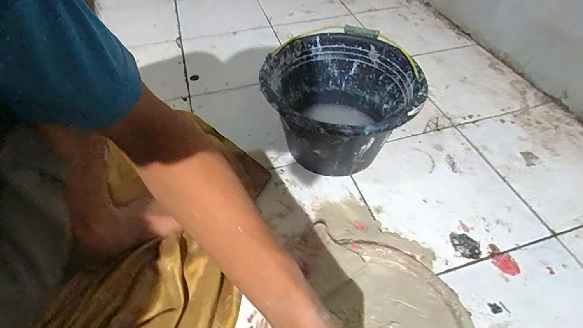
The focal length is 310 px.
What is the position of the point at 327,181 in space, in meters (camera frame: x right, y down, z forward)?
(0.077, 0.037, 0.650)

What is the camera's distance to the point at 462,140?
71.6 cm

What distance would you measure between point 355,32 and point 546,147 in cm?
49.9

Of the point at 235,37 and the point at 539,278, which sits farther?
the point at 235,37

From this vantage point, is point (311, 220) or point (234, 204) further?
point (311, 220)

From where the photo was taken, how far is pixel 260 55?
0.98 m

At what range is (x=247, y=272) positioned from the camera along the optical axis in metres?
0.28

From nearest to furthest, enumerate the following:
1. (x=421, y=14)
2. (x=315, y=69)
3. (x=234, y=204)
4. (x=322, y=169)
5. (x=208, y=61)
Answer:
(x=234, y=204) → (x=322, y=169) → (x=315, y=69) → (x=208, y=61) → (x=421, y=14)

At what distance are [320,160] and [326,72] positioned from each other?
0.24m

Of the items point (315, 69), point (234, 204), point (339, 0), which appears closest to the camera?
point (234, 204)

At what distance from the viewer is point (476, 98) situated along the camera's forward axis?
802 mm

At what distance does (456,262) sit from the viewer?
21.03 inches

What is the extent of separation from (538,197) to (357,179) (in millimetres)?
352

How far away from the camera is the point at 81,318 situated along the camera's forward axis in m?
0.45

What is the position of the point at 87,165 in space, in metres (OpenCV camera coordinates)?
(-0.260, 0.002, 0.395)

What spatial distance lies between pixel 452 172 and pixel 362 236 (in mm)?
260

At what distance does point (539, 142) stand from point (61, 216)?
917 millimetres

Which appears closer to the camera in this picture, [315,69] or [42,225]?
[42,225]

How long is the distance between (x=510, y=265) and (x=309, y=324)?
0.46 metres

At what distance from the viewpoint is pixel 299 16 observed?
1148mm

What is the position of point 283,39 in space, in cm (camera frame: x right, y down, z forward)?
(-2.7, -42.0, 104.6)

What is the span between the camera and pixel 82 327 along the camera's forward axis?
440 mm

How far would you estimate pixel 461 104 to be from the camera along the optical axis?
0.79 meters
